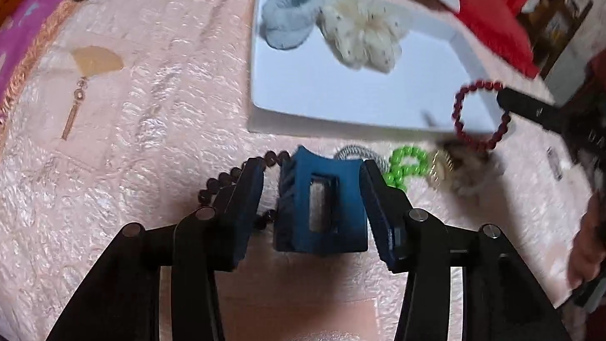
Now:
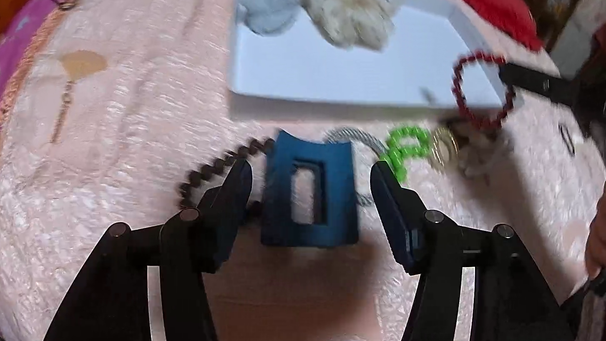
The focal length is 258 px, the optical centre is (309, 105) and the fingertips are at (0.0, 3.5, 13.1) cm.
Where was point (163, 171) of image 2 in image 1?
[181, 176]
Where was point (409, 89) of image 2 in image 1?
[412, 111]
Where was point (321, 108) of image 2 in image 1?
[332, 126]
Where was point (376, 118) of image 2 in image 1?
[381, 138]
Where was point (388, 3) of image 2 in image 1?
[397, 27]
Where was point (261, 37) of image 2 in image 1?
[278, 52]
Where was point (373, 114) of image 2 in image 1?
[379, 134]
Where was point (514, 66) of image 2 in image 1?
[510, 91]
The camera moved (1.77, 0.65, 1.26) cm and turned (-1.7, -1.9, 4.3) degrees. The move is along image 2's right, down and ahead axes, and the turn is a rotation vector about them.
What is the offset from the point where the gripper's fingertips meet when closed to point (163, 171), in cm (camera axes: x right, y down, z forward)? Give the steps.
Match in image 1: (181, 176)
Lens distortion: too large to triangulate
Estimated depth: about 14.1 cm
Right of the camera: about -9.3 cm
Down from the camera: about 4.2 cm
Offset = (right, down, depth) - fingertips = (-9.3, 4.2, 14.1) - (0.0, 3.5, 13.1) = (-9.3, 0.7, 1.0) cm
If I closed now, would that point be between the fingertips? no
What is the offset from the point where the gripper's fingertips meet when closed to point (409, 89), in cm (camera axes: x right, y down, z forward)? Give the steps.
Match in image 1: (412, 111)
Lens distortion: small
Without the rotation = (412, 111) rotated by (1.7, 1.9, -4.3) degrees = (422, 95)
Shift in x = 422 - 409 = 13 px
Pixels from centre = 422 - 309 = 113 px
Depth = (focal length * move right - pixels from centre * move ahead) / shift = (258 * 1.77 - 113 * 1.26) / 13 = (456.66 - 142.38) / 13 = 314.28 / 13 = 24.2 cm
Right of the camera: about 9.9 cm
Down from the camera: about -1.6 cm
Offset = (right, down, depth) - fingertips = (9.9, -1.6, 24.2) - (0.0, 3.5, 13.1) = (9.9, -5.1, 11.1) cm
If I closed now, would that point be between the fingertips? no
